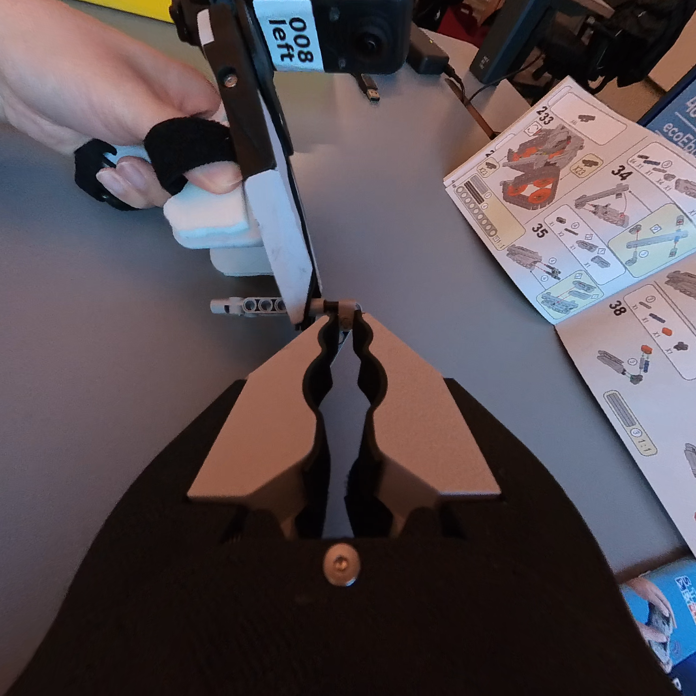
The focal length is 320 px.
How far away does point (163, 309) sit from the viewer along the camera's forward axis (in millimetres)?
171

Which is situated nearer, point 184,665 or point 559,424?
point 184,665

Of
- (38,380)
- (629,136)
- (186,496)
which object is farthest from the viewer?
(629,136)

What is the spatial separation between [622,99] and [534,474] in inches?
245.17

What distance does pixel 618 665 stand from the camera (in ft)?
0.142

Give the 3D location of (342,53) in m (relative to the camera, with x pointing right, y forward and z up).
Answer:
(-0.003, 0.175, 0.165)

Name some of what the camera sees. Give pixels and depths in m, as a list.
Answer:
- open instruction booklet (624, 292): 0.241 m
- grey perforated building-toy beam (251, 305): 0.156 m

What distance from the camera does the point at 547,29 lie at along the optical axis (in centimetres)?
205.7

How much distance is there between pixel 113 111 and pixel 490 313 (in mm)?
258

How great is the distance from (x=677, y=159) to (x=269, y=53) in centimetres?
26.7

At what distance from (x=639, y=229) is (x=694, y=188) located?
1.27 inches

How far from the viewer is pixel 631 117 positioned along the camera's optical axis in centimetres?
373.7

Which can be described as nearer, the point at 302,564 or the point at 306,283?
the point at 302,564

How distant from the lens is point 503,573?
0.050 meters

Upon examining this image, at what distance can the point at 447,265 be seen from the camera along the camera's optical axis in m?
0.266

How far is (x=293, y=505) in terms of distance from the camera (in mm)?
73

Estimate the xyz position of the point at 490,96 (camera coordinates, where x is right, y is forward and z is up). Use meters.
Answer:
(0.216, 0.481, 0.384)

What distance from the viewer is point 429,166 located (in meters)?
0.329
